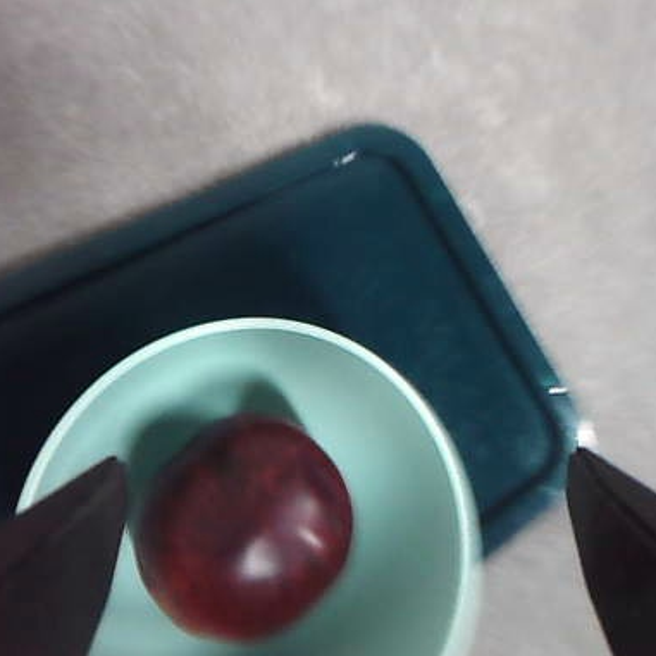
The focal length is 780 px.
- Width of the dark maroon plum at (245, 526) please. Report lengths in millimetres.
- 61 mm
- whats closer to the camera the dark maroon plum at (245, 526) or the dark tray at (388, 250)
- the dark maroon plum
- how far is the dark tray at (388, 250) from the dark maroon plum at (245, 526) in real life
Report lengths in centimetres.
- 12.8 cm
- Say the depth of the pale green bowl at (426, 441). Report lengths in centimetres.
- 23.0 cm
